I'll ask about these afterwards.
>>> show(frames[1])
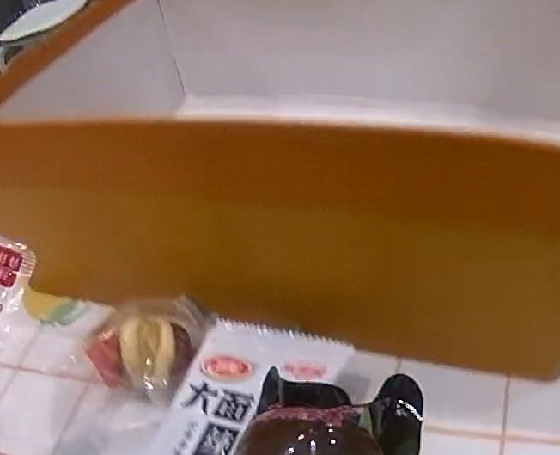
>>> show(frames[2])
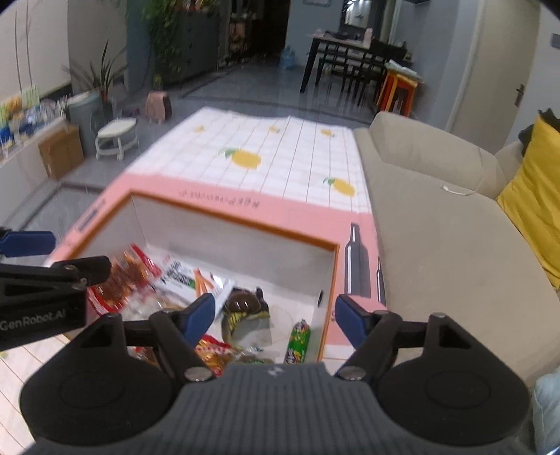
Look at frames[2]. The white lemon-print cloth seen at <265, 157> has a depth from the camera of 63.9 centimeters.
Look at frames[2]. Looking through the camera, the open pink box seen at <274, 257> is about 32.5 centimeters away.
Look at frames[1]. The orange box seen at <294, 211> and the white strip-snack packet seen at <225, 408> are 7.7 centimeters apart.
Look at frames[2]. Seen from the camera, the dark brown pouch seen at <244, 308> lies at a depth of 30.3 centimeters.
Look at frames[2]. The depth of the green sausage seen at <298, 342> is 29.5 centimeters.
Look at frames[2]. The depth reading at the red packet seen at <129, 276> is 31.2 centimeters.
